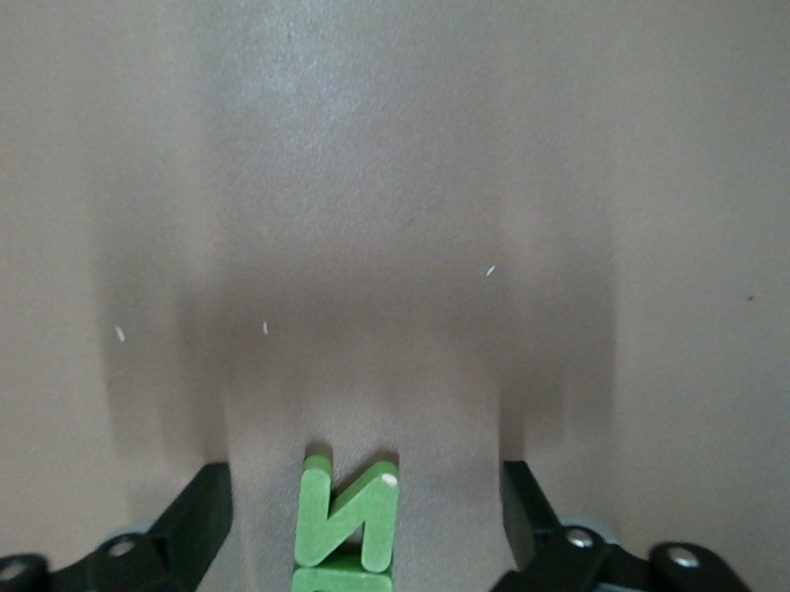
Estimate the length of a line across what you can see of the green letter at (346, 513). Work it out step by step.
Real size ≈ 2.8 cm
Endpoints: (299, 510), (395, 518)
Size in the image = √((395 − 299)² + (518 − 510)²) = 96 px
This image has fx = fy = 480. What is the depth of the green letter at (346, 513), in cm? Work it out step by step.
Depth = focal length × real size / size in the image = 480 × 2.8 / 96 = 14.0 cm
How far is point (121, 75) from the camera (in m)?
0.13
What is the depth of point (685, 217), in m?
0.14
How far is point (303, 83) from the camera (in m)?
0.13
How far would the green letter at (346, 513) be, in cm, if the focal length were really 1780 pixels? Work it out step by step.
Depth = focal length × real size / size in the image = 1780 × 2.8 / 96 = 51.9 cm
